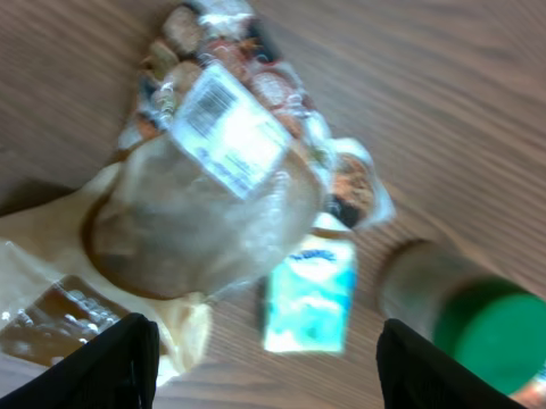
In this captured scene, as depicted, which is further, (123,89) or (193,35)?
(123,89)

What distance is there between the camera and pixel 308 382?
0.911 ft

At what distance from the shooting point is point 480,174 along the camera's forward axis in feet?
0.883

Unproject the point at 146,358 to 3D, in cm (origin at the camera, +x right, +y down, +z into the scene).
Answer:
(-3.3, 4.0, 9.4)

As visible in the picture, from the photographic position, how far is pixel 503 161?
271 mm

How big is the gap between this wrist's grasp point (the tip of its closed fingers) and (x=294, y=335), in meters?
0.145

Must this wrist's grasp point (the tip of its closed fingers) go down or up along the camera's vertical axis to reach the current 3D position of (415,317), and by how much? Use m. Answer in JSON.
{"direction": "down", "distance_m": 0.034}

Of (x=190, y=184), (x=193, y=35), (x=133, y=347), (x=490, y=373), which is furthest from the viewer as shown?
(x=490, y=373)

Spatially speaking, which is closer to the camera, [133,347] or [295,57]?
[133,347]

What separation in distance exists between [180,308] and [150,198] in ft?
0.195

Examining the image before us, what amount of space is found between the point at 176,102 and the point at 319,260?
4.81 inches

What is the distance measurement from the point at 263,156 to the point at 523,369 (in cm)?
18.7

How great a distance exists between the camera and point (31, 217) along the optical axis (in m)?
0.186

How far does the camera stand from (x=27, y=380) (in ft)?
0.750

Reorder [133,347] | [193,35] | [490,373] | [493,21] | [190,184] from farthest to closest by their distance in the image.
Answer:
[493,21] > [490,373] > [190,184] > [193,35] > [133,347]

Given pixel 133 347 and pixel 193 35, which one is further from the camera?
pixel 193 35

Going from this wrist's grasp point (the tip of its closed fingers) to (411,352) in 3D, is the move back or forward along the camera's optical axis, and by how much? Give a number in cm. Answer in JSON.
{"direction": "back", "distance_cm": 1.9}

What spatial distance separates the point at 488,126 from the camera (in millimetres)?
261

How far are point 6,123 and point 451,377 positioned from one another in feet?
0.750

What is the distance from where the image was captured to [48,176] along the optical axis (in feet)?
0.669

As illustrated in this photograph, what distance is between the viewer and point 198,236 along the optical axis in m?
0.189

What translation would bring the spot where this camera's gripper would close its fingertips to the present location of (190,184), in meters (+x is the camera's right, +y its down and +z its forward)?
(-0.038, -0.044, 0.086)

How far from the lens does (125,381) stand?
0.081 m

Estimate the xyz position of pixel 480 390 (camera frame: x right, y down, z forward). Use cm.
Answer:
(3.4, 3.1, 6.1)

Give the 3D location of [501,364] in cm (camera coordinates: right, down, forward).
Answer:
(12.4, 8.7, 20.1)

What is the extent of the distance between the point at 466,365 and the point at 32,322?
22.7 cm

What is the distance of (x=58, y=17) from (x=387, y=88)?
19.2 cm
